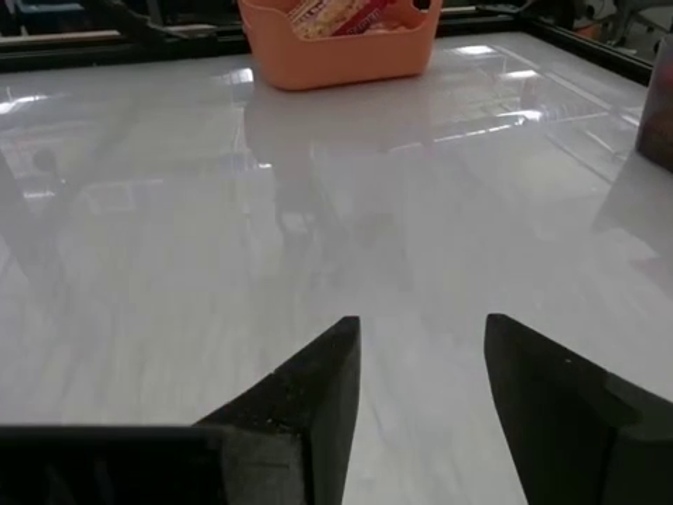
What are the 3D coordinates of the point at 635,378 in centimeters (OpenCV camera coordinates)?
(12.9, 5.4, 18.4)

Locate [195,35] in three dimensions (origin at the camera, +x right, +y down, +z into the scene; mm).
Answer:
(-165, -256, 552)

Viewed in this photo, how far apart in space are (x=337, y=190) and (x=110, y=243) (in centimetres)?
14.3

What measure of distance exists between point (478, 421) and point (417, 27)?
404 millimetres

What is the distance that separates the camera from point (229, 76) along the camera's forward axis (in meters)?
0.515

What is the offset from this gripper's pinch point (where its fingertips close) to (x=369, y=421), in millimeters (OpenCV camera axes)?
(-7, 47, 70)

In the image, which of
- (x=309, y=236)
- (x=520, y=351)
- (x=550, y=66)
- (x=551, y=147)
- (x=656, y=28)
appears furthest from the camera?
(x=656, y=28)

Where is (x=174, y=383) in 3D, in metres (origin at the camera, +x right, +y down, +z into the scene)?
(-0.068, 0.055, 0.198)

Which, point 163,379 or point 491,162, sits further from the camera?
point 491,162

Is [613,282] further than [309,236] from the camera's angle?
No

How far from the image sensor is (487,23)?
2.041 ft

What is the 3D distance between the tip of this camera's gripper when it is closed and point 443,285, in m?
0.133

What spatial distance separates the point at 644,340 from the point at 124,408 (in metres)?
0.230

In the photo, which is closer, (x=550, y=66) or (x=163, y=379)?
(x=163, y=379)

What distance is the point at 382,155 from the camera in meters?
0.355

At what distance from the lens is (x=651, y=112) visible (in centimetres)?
31.5

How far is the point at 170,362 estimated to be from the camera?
207mm

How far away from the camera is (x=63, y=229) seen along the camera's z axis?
0.293 m

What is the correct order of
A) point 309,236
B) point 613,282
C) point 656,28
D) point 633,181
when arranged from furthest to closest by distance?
1. point 656,28
2. point 633,181
3. point 309,236
4. point 613,282

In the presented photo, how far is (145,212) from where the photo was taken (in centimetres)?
30.3

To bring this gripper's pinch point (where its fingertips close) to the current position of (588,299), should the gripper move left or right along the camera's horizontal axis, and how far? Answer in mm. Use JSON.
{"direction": "right", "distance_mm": 108}

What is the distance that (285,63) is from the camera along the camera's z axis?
17.30 inches

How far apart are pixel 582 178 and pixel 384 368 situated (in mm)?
221

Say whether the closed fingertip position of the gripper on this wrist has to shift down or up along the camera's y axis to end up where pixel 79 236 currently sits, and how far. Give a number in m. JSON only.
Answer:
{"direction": "up", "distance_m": 0.029}

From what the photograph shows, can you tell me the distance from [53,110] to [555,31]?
58.6cm

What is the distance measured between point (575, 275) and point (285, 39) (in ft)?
1.086

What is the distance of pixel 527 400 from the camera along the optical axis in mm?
79
